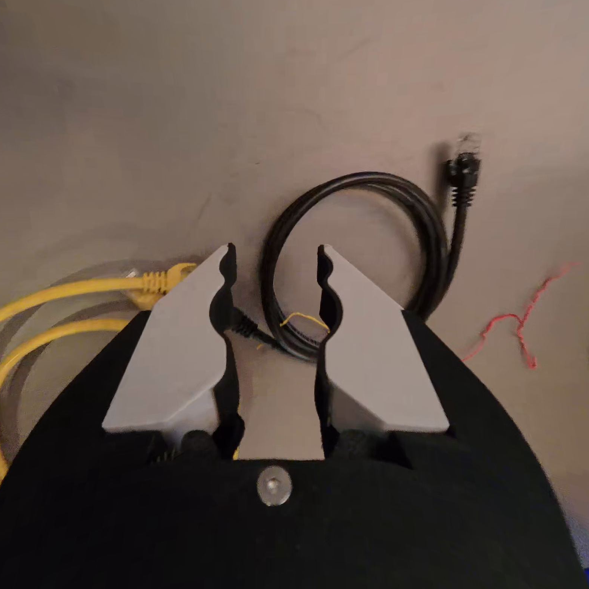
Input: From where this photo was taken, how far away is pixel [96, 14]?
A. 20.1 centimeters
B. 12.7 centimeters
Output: B. 12.7 centimeters
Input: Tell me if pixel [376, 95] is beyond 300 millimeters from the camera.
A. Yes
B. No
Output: B. No
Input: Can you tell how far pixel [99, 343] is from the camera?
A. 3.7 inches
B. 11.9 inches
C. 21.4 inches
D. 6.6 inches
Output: D. 6.6 inches
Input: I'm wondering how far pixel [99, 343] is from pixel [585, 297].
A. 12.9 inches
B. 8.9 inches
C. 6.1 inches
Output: A. 12.9 inches
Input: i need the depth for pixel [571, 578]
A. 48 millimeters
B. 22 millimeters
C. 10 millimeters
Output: A. 48 millimeters
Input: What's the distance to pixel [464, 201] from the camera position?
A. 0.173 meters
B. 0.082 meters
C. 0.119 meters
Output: A. 0.173 meters
